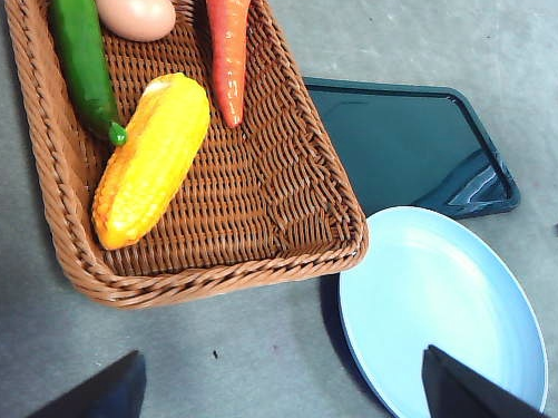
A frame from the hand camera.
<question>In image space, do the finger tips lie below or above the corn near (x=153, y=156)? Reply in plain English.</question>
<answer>The finger tips appear below the corn near (x=153, y=156) in the image.</answer>
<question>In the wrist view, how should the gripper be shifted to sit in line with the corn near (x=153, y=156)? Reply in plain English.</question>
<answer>8 cm left and 1 cm up to line up with the corn near (x=153, y=156).</answer>
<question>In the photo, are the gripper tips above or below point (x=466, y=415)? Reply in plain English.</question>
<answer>In the photo, the gripper tips are above point (x=466, y=415).</answer>
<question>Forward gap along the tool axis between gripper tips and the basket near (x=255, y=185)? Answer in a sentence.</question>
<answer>The basket near (x=255, y=185) is 28 cm ahead.</answer>
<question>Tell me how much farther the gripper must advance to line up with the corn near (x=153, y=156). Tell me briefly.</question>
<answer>About 20 cm, forward only.</answer>
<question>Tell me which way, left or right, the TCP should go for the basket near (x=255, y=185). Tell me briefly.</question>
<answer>Left, as far as I can tell.</answer>
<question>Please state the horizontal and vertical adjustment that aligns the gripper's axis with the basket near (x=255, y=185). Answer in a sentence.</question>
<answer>The in-plane displacement from the gripper axis to the basket near (x=255, y=185) amounts to 2 cm left and 3 cm down.</answer>
